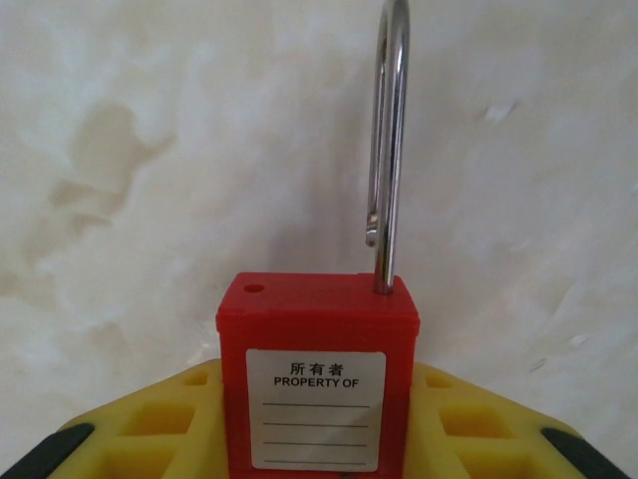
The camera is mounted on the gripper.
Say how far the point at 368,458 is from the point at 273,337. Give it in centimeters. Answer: Around 3.3 cm, point to point.
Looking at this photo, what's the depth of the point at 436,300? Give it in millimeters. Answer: The point at 436,300 sits about 130 mm away.
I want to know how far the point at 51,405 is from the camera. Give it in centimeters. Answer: 13.0 cm from the camera.
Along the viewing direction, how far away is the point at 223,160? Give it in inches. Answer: 5.0 in or so.
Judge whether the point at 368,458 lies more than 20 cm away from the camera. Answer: no
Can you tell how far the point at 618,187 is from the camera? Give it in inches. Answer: Estimated at 5.1 in.
